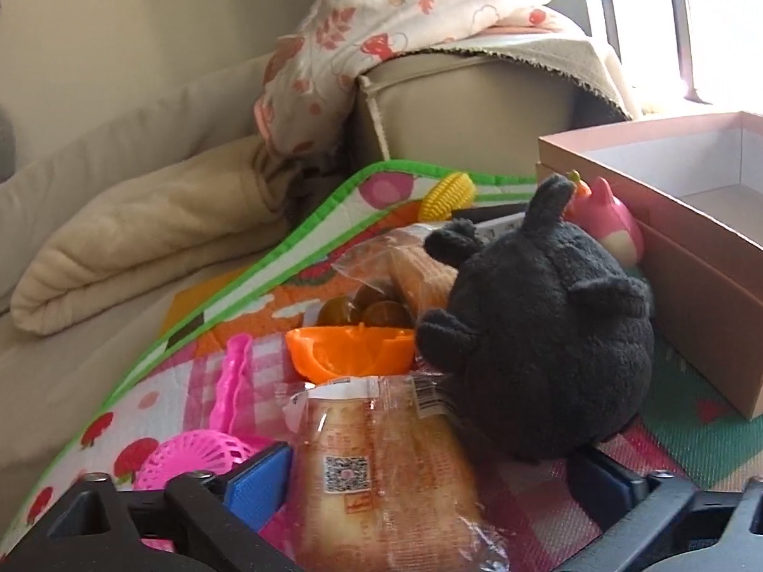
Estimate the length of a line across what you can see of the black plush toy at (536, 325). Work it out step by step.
True size ≈ 7.3 cm
Endpoints: (490, 238), (599, 443)
Size in pixels = √((599 − 490)² + (443 − 238)²) = 232 px
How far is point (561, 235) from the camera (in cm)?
14.5
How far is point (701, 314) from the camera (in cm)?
17.0
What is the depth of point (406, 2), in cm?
40.3
